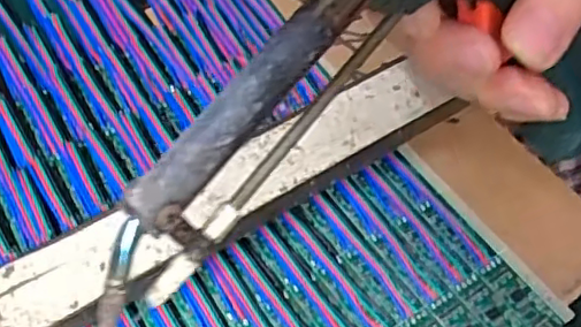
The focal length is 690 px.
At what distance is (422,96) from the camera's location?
10.50 inches

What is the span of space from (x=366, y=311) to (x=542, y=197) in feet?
0.294

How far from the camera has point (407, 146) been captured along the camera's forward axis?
0.904 feet

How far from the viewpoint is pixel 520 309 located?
24.3 centimetres

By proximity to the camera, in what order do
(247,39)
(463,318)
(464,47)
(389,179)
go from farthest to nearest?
1. (247,39)
2. (389,179)
3. (463,318)
4. (464,47)

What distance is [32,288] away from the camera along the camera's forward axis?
0.214 metres

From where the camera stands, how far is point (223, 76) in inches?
11.50

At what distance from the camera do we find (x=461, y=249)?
256 mm

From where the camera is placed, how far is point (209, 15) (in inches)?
12.06

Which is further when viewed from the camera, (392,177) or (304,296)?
(392,177)

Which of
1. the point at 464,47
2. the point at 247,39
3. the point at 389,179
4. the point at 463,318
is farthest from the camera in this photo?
the point at 247,39

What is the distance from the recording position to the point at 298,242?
253 mm

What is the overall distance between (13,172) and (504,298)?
186mm

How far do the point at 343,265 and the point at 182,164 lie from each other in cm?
10.9

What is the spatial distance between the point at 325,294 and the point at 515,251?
0.073 metres

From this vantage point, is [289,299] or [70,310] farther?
[289,299]

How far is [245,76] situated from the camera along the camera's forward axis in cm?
16.6

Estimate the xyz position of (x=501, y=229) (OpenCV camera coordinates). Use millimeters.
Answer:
(80, 25, 263)

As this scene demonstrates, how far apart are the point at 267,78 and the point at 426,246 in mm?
119

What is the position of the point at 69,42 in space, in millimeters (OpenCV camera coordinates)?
(-95, -52, 292)

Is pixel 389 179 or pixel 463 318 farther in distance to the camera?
pixel 389 179

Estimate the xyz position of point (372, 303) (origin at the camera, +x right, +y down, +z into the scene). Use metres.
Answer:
(0.029, 0.049, 0.242)

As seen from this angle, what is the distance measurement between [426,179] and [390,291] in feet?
0.169
